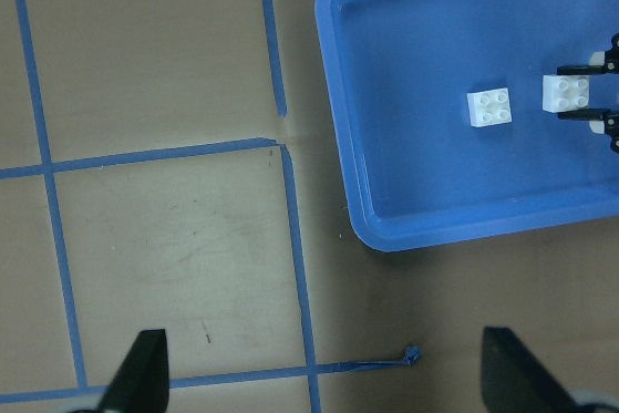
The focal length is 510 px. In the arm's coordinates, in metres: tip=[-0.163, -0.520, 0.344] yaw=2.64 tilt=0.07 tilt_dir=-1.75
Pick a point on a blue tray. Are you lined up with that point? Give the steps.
Blue tray: pixel (421, 30)
Going straight down, the gripper lands at: (311, 190)
Error right in the image ~ 0.108 m
Error up in the image ~ 0.154 m
Image right, in the arm's axes = (cos(yaw), sin(yaw)) = (cos(2.64), sin(2.64)) = (-0.877, 0.481)
Image up, in the arm's axes = (-sin(yaw), cos(yaw)) = (-0.481, -0.877)
Move = error right * image right + error up * image up = 0.108 * (-0.877, 0.481) + 0.154 * (-0.481, -0.877) = (-0.169, -0.083) m
Goal = tip + move = (-0.163, -0.520) + (-0.169, -0.083) = (-0.332, -0.603) m
Length of the move = sqrt((-0.169)**2 + (-0.083)**2) = 0.188 m
Lined up (within 0.02 m)? 0.188 >= 0.02, so no
